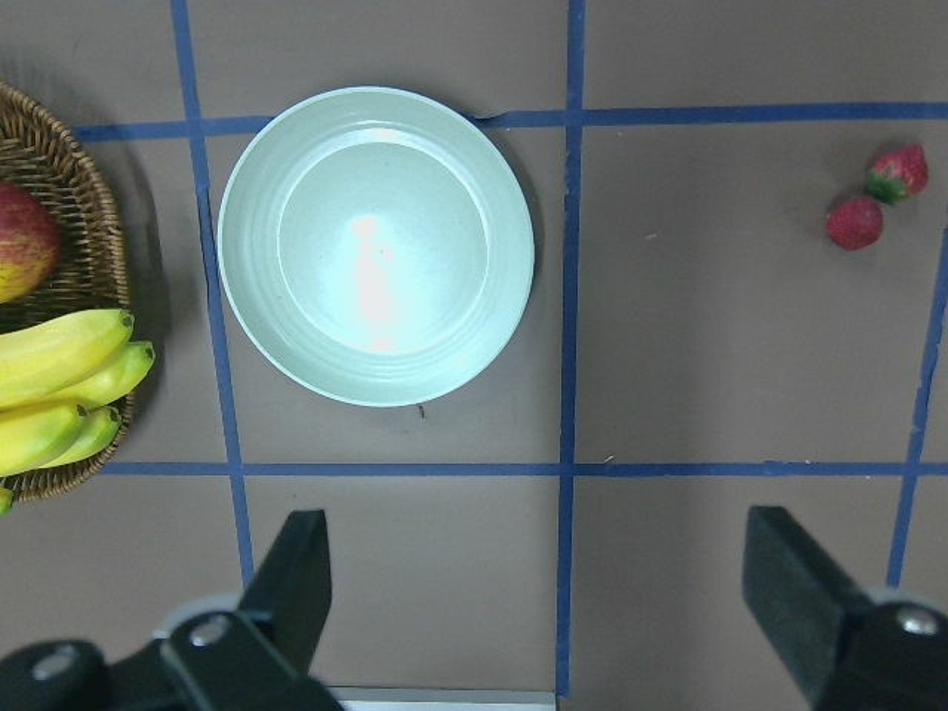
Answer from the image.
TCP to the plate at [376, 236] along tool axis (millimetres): 299
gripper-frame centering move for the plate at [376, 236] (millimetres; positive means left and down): (88, -53)
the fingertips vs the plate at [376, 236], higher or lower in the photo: lower
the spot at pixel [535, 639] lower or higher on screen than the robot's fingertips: lower
